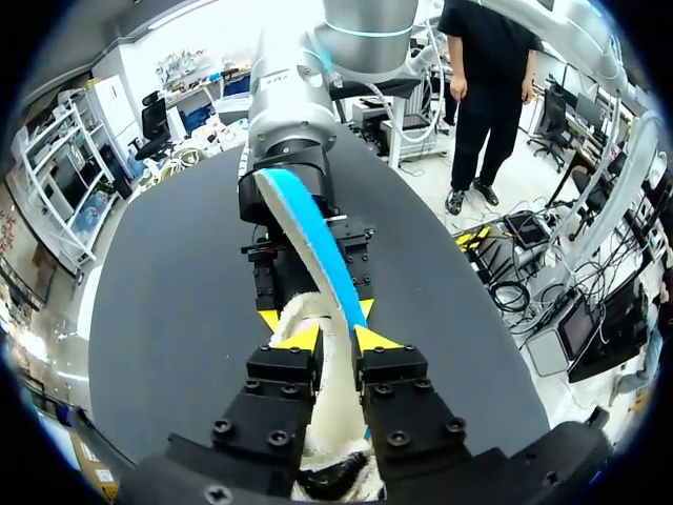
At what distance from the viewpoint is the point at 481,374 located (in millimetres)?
170

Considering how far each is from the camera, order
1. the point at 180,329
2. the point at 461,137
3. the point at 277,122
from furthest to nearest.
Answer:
1. the point at 461,137
2. the point at 180,329
3. the point at 277,122

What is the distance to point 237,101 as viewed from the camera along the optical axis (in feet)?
3.515

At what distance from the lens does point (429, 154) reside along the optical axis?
5.435 feet

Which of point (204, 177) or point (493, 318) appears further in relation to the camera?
point (204, 177)

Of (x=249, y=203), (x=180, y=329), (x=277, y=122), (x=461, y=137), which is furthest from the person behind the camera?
(x=461, y=137)

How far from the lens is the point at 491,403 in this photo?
147 mm

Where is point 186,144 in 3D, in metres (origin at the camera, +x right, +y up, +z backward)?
(-0.870, 0.590, -0.953)

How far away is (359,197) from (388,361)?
0.278m

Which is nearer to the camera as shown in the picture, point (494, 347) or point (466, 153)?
point (494, 347)

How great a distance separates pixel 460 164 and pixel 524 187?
3.433ft

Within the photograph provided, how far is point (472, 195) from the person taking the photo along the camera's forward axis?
1.437 m

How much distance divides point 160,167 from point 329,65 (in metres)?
1.297

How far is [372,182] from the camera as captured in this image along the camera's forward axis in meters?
0.350

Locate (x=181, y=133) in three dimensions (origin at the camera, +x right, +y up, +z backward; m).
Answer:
(-2.530, 1.843, -2.557)

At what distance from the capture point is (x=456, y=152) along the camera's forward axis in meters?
1.135

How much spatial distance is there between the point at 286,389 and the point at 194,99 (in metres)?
4.556

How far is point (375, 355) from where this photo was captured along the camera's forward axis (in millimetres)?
87

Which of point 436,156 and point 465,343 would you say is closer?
point 465,343

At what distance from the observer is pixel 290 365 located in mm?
78

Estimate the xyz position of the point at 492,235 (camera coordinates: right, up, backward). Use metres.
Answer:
(0.719, 0.059, -0.860)

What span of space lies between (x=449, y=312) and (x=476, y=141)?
1217 millimetres

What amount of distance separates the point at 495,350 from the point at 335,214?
0.228 meters
